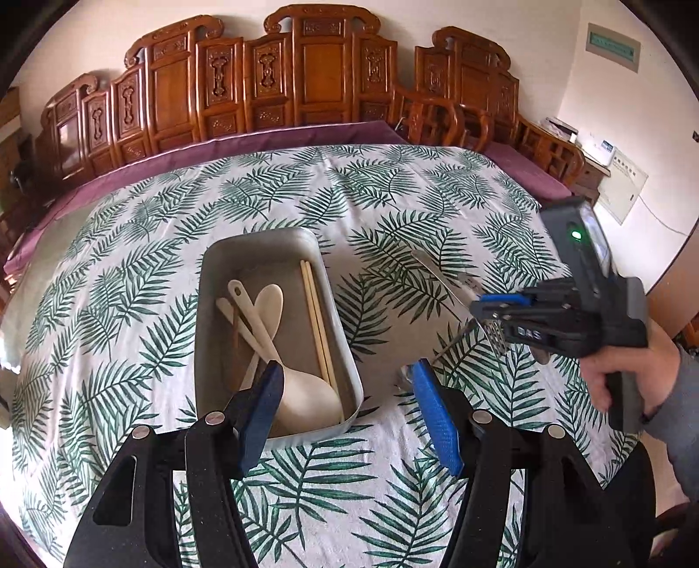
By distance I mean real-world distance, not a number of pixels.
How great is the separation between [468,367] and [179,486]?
0.30 m

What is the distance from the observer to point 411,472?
184mm

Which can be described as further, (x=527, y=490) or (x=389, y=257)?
(x=389, y=257)

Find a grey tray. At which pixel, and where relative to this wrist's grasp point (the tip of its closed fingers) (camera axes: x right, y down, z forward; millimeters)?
(258, 249), offset (-100, -88, 153)

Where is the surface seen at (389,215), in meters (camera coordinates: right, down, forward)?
(0.063, -0.126, 0.396)

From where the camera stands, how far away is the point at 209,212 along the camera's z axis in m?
0.38

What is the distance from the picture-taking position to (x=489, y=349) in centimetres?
26.2

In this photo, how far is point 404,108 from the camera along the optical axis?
3.100 ft

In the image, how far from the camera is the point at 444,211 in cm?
41.9

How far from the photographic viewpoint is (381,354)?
0.830 ft

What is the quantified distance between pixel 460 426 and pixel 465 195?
0.50 metres

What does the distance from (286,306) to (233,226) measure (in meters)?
0.17

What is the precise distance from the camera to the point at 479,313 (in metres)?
0.25

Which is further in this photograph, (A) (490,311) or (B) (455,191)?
(B) (455,191)

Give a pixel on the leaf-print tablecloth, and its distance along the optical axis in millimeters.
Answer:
[131,306], 261 millimeters

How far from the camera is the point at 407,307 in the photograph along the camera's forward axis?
0.952 feet

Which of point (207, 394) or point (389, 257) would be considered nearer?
point (207, 394)

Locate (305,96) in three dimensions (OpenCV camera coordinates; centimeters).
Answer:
(-19.3, -88.6, 93.0)

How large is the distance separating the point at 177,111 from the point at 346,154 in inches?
37.93
